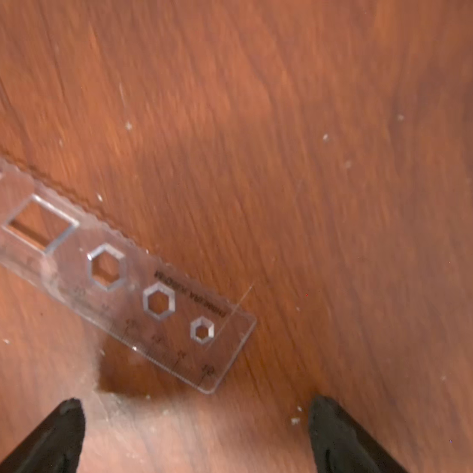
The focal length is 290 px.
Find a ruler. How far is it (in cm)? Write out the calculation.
Position in the image: (173, 320)
Edges: (9, 268), (56, 192)
Size in the image = √((56 − 9)² + (268 − 192)²) = 89 px
True size ≈ 3.1 cm
Depth = focal length × true size ÷ size in the image = 290 × 3.1 ÷ 89 = 10.1 cm
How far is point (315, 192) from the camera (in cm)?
8.8
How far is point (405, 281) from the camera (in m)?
0.089
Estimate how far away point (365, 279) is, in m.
0.090
